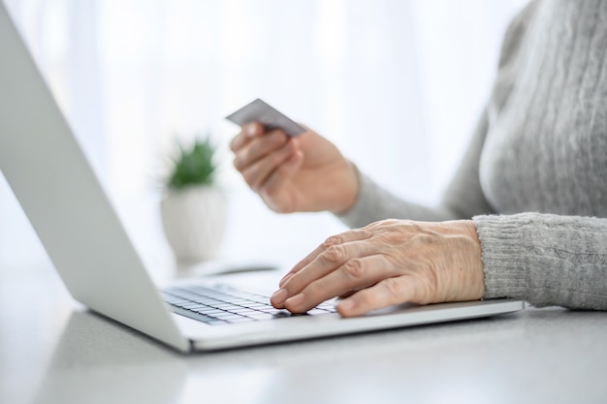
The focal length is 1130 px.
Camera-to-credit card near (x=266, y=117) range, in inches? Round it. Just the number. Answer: 43
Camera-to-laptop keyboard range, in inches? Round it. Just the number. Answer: 36
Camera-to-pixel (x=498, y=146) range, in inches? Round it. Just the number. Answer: 50
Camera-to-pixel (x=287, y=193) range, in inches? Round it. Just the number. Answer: 52
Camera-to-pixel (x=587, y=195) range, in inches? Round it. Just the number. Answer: 44
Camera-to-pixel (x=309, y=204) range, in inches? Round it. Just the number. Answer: 52
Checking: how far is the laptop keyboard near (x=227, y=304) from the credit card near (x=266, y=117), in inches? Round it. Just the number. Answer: 10
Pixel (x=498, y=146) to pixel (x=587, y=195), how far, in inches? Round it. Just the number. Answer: 6
